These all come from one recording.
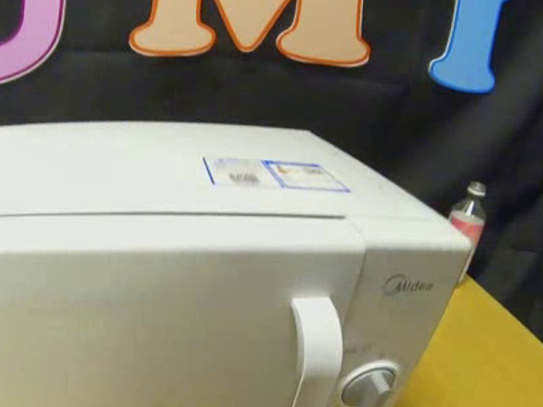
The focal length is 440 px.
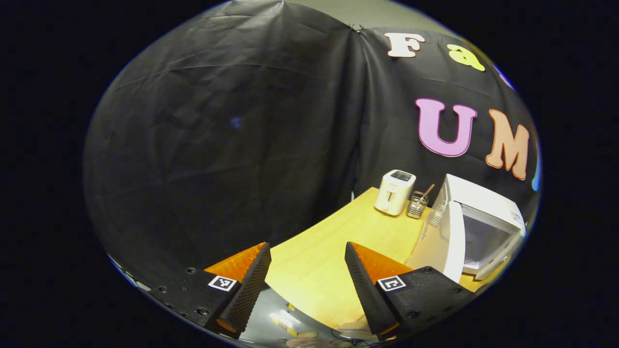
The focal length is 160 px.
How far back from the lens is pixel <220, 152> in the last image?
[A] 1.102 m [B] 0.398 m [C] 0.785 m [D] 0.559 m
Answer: B
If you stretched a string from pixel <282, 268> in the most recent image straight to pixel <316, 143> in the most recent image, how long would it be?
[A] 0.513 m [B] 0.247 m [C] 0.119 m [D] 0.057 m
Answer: A
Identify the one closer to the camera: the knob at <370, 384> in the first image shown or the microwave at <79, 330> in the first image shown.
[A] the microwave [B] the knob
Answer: A
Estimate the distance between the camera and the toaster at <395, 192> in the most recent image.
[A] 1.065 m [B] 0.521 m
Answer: B
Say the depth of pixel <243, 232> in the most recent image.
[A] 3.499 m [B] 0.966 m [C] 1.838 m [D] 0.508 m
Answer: D
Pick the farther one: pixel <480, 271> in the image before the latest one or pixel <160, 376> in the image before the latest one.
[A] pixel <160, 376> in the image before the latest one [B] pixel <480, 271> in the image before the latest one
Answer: B
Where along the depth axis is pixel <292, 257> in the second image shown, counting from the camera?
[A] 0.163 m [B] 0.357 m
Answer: B
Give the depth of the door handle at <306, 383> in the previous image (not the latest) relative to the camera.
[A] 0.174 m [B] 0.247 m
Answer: A
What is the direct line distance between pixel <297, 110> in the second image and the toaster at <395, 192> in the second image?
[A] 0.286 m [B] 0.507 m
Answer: B
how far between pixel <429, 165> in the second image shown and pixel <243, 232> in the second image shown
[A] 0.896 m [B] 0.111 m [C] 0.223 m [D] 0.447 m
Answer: A
